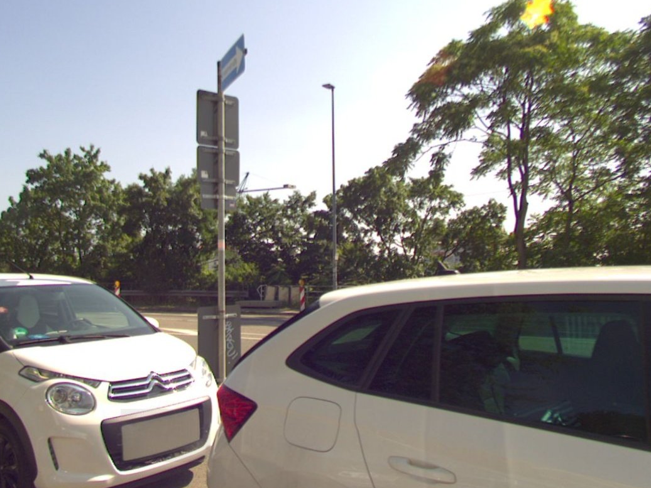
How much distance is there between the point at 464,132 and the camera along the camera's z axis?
2596 cm

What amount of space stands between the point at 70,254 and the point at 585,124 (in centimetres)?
3261

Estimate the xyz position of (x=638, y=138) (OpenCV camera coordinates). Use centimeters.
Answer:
(1186, -391, 2625)

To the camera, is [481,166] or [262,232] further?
[481,166]

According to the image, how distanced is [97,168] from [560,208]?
28699 millimetres

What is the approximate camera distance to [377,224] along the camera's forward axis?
3221 cm

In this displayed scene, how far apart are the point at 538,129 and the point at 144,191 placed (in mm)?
21338

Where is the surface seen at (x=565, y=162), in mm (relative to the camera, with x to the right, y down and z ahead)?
(12090, -4031, 34442)

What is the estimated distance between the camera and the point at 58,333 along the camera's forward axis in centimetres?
549

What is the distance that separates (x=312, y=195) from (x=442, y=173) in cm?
830

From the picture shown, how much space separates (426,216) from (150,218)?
15164 mm

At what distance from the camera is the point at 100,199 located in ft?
136

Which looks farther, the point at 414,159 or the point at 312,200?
the point at 312,200

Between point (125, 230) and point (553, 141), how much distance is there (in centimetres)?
2345

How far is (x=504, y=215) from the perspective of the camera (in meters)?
36.1

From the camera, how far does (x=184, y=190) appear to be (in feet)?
112

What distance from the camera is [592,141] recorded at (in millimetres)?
32436

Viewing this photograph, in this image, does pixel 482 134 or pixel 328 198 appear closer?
pixel 482 134

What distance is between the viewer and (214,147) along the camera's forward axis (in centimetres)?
574

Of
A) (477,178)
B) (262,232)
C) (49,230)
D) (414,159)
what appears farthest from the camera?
(49,230)

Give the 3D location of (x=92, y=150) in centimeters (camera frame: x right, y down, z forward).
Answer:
(-1569, -616, 4078)

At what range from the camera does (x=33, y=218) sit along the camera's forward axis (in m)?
41.1

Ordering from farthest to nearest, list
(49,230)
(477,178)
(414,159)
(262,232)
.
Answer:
(49,230) → (477,178) → (262,232) → (414,159)
